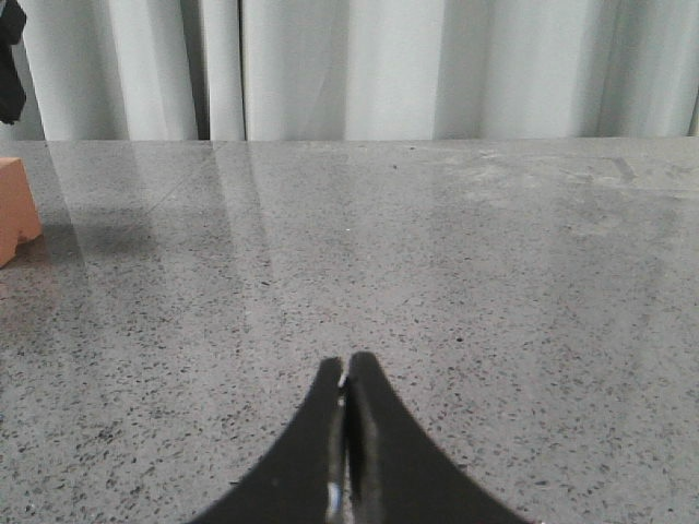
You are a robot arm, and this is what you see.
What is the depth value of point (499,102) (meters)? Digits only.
0.645

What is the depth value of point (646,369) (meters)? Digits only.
0.252

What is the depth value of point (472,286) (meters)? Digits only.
0.326

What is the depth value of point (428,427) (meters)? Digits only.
0.222

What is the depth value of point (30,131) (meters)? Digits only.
0.710

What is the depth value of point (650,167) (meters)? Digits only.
0.527

